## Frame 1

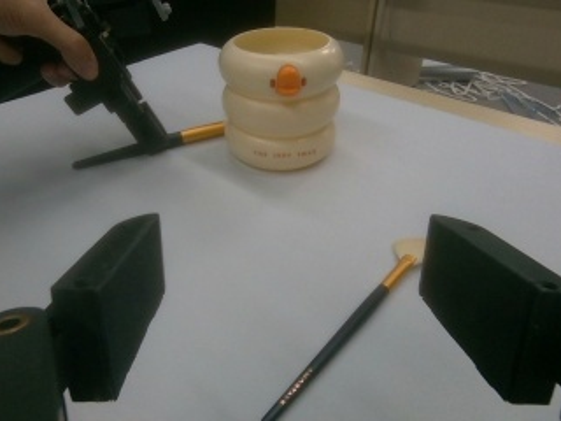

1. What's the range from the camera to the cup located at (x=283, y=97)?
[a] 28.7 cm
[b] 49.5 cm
a
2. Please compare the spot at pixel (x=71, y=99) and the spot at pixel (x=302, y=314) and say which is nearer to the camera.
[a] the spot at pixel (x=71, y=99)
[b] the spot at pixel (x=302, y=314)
b
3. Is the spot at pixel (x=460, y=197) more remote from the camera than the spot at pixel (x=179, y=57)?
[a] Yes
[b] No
b
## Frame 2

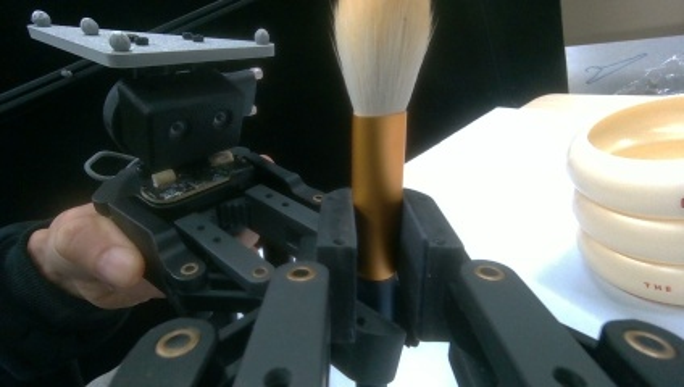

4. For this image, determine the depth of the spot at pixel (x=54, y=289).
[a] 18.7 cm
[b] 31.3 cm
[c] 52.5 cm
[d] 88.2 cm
a
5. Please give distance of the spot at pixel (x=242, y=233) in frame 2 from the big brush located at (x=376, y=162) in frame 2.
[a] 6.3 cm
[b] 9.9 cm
b
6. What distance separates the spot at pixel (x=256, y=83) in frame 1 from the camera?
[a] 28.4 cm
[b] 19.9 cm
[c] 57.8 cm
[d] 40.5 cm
a
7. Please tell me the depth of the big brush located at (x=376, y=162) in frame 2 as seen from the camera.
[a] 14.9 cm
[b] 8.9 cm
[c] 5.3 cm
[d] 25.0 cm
b
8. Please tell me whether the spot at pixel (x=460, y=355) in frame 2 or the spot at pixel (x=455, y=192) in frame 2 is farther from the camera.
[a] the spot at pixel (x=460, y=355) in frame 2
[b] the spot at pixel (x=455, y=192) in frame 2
b
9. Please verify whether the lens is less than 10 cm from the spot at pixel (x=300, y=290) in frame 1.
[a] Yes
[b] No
b
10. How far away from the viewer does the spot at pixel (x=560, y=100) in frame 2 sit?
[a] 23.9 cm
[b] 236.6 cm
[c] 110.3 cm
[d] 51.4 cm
d
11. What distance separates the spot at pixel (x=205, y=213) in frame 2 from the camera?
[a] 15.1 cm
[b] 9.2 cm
a
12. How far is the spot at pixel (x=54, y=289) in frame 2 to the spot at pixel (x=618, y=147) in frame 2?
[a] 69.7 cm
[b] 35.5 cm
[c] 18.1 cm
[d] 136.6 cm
b
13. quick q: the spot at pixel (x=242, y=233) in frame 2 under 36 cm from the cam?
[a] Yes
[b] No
a
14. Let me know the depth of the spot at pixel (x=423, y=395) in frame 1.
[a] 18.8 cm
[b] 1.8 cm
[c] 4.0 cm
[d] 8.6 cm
a
